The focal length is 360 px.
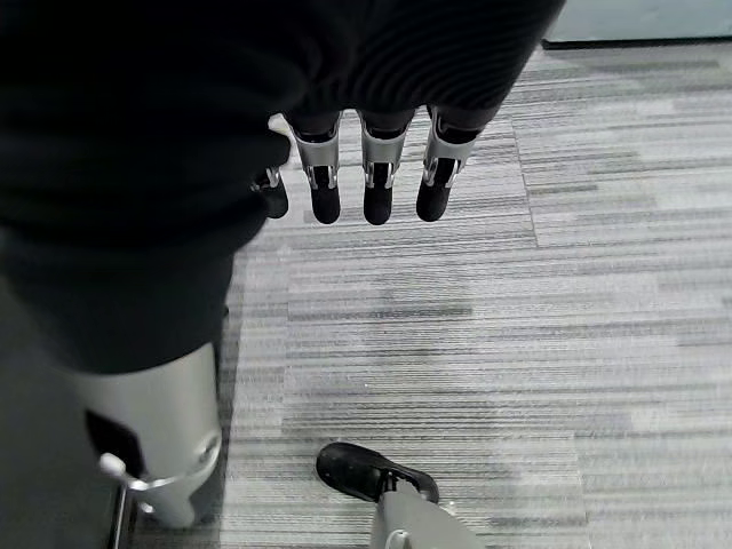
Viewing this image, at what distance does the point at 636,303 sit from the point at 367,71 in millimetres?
717

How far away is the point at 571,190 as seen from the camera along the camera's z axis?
0.674m

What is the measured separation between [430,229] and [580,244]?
26.1 centimetres

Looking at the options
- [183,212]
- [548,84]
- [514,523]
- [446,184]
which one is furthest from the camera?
[548,84]

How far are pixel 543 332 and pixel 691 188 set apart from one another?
1.307 ft

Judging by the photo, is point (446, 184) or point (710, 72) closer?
point (446, 184)

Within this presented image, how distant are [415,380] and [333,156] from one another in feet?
1.670

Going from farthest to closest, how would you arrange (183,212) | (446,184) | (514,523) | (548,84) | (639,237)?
(548,84), (639,237), (514,523), (446,184), (183,212)

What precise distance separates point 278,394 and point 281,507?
0.169 m

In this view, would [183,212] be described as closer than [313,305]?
Yes

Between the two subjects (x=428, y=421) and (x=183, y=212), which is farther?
(x=428, y=421)

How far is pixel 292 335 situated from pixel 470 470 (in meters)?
0.357

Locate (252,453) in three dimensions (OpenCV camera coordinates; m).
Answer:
(-0.155, 0.263, 0.589)

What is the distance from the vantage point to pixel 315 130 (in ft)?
0.343

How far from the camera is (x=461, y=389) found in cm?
58.5

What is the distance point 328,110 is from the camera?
8.3 centimetres

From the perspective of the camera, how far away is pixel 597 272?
622 mm

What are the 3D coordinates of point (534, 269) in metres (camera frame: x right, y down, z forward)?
(0.328, -0.040, 0.635)

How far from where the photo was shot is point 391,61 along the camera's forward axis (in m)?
0.066

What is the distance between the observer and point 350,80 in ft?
0.230

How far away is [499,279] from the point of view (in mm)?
635

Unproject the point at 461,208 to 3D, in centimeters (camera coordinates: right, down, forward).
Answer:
(21.5, -15.8, 68.4)

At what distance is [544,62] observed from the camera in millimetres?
769
